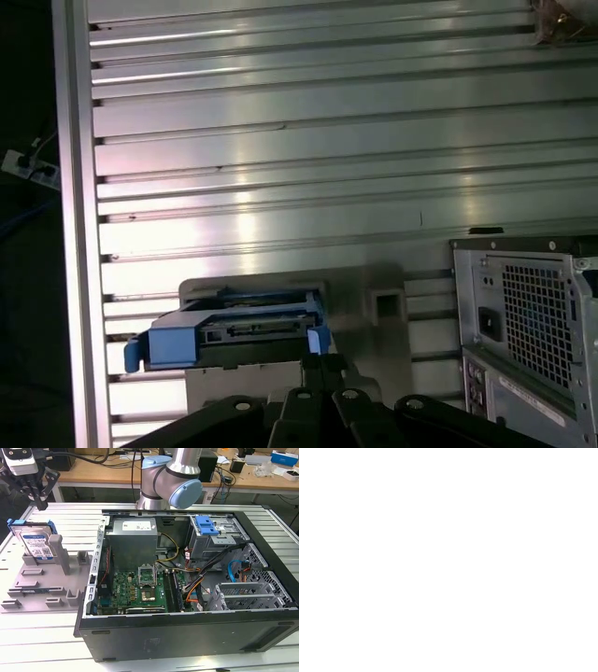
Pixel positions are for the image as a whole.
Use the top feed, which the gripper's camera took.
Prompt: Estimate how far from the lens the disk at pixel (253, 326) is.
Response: The camera is 212mm from the disk at pixel (253, 326).

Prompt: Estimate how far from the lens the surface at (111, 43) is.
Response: The camera is 380mm from the surface at (111, 43).

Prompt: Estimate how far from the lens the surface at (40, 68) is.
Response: The camera is 1246mm from the surface at (40, 68).

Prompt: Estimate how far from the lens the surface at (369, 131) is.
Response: The camera is 370mm from the surface at (369, 131).

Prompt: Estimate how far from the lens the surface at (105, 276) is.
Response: The camera is 370mm from the surface at (105, 276).

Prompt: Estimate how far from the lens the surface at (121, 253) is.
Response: The camera is 373mm from the surface at (121, 253).

